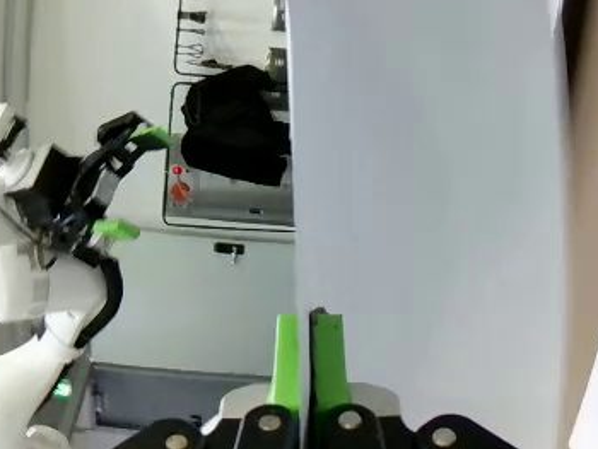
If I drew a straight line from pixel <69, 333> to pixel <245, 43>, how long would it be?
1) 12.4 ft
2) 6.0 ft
1
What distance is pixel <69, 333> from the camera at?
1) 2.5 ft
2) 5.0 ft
1
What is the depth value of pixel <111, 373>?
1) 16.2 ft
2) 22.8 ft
1
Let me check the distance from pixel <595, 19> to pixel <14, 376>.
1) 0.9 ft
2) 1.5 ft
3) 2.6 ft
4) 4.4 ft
3
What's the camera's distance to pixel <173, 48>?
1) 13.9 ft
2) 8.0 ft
1
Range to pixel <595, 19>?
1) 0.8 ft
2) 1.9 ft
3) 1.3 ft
3
